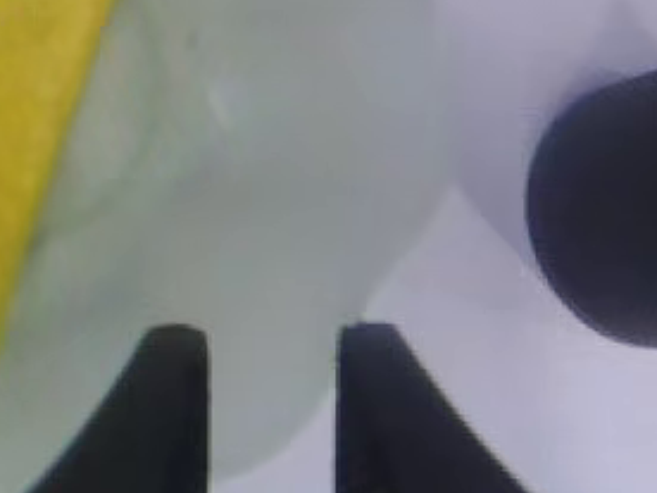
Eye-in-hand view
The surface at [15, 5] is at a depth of 248 mm.
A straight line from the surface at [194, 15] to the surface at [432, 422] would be 221 mm long.
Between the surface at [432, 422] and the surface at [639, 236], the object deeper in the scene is the surface at [639, 236].
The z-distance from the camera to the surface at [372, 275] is 308 mm.
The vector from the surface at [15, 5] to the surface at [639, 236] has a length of 157 mm.
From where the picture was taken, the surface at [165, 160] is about 305 mm away.
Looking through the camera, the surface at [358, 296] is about 312 mm away.
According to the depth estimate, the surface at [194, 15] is 302 mm from the camera.
